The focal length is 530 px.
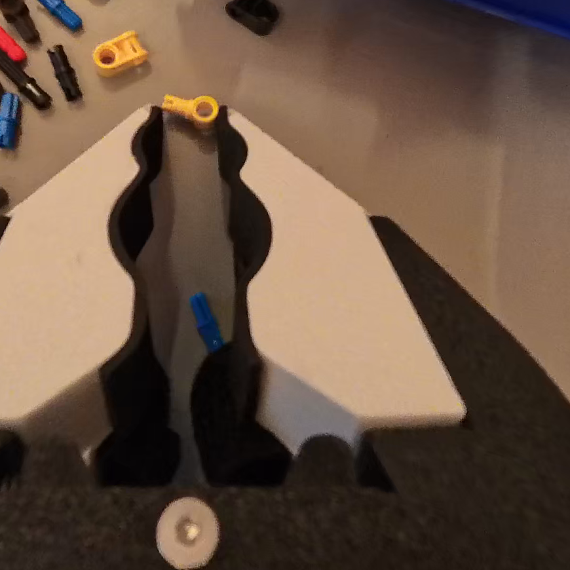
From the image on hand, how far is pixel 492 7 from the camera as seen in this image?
5.45 inches

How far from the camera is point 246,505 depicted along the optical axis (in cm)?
5.8

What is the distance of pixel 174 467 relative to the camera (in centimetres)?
15.4

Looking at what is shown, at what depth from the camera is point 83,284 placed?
0.260 ft

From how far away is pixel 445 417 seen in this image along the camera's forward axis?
0.238 feet

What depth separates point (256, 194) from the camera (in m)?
0.100

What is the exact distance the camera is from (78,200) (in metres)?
0.093

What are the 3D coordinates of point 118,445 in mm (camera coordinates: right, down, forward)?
(-46, 41, 149)

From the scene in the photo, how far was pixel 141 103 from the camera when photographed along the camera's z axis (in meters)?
0.143

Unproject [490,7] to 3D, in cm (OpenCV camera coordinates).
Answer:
(5.4, -7.5, 13.8)

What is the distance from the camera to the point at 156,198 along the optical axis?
0.482ft
